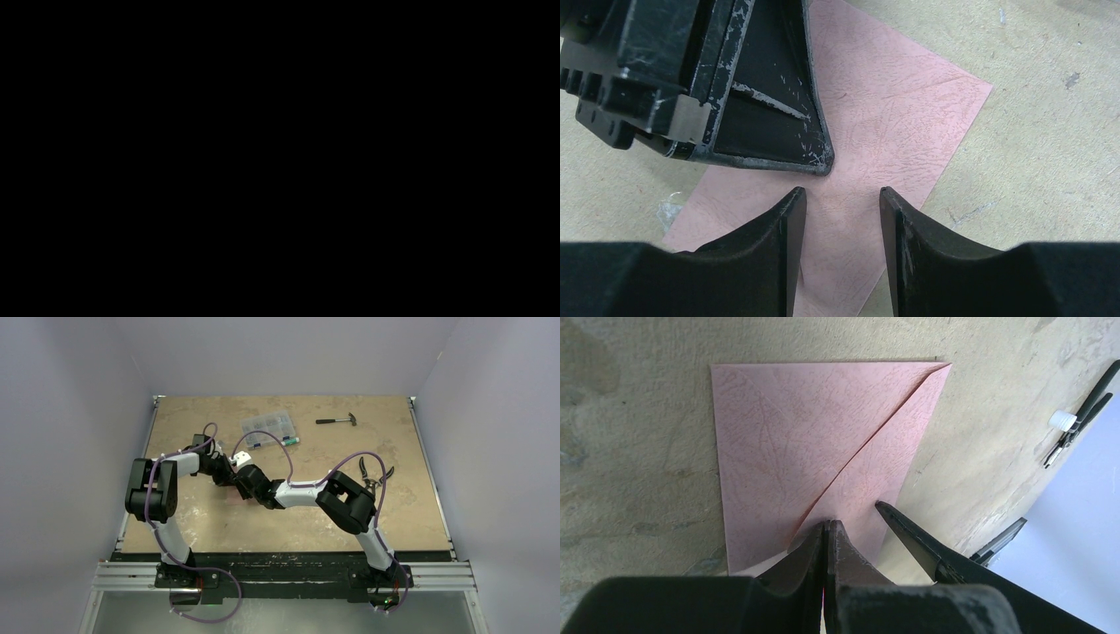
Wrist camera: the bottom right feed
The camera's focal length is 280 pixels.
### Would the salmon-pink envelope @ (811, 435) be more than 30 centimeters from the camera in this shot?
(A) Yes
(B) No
B

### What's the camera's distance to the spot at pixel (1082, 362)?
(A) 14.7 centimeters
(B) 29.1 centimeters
B

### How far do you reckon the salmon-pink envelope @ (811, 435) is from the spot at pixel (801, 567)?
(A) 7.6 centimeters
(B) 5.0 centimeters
B

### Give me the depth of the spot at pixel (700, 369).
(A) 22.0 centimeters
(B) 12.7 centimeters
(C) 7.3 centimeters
C

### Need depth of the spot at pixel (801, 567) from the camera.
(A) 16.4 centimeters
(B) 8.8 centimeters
B

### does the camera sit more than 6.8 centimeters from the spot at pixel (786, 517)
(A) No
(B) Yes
B

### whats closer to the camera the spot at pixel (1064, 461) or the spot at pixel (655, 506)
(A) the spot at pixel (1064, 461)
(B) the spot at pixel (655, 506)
B

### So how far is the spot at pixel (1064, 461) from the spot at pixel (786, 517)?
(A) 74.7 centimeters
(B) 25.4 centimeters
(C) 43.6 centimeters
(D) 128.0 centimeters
A

